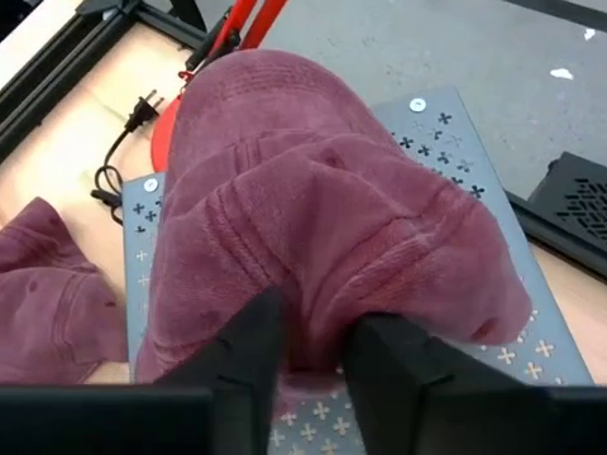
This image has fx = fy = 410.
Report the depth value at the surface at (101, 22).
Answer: About 52 centimetres from the camera.
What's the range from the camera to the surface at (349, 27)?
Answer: 160 centimetres.
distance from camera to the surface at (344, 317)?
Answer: 9 centimetres.
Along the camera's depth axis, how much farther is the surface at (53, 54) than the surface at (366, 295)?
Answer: 42 centimetres farther.
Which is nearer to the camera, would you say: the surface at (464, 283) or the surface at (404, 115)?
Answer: The surface at (464, 283) is nearer.
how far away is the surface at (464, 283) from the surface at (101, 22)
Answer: Just about 59 centimetres.
